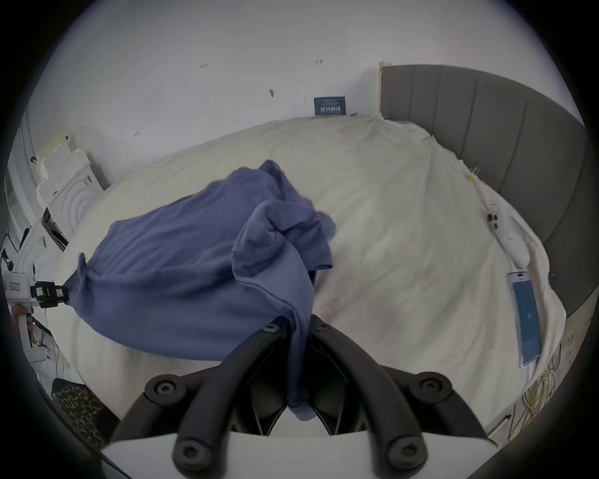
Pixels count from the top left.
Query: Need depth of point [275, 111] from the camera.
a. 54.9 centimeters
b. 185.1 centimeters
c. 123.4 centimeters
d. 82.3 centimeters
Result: d. 82.3 centimeters
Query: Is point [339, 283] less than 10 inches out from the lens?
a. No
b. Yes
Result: b. Yes
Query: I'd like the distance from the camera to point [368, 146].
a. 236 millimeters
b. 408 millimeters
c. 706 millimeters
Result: b. 408 millimeters
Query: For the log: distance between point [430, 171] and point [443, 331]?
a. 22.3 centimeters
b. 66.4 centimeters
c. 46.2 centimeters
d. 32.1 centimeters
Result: d. 32.1 centimeters
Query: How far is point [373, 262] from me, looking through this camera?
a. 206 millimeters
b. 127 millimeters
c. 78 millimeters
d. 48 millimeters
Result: a. 206 millimeters
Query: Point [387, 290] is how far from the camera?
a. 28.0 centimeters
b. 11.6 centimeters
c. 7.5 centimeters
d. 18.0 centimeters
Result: d. 18.0 centimeters
